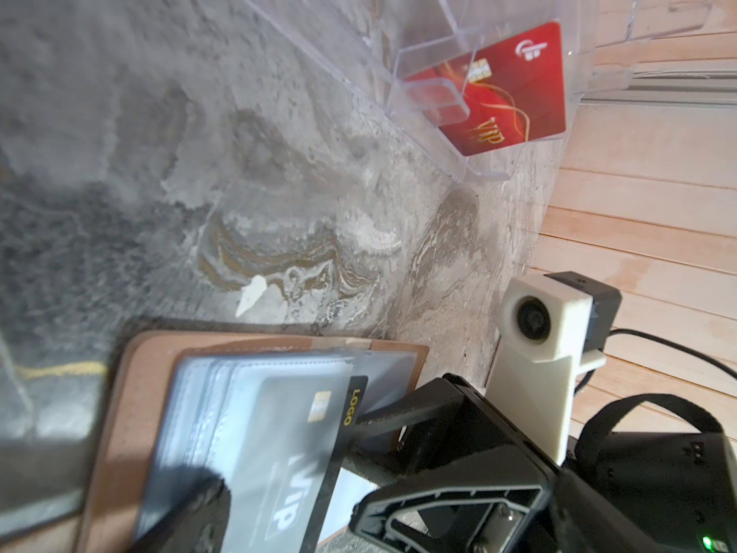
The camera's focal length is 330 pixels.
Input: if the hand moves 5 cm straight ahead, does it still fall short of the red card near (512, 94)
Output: Yes.
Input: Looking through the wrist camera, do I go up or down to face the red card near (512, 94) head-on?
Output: up
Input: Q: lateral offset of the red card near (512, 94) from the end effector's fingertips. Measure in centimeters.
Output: right by 5.3
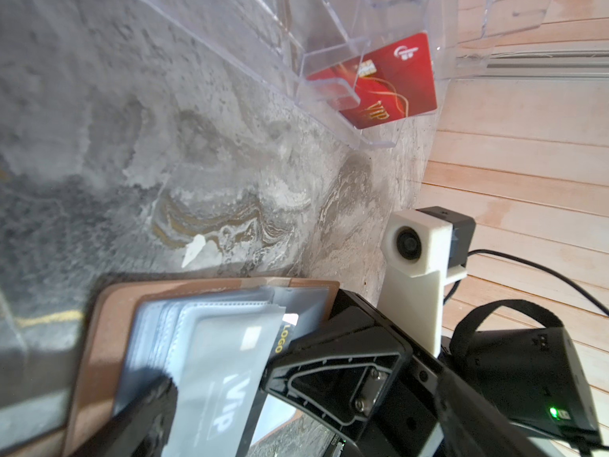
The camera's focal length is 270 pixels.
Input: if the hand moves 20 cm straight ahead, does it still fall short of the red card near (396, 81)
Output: No.
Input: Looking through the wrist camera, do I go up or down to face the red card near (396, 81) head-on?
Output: up
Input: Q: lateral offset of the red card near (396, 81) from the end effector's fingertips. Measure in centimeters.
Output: right by 5.0
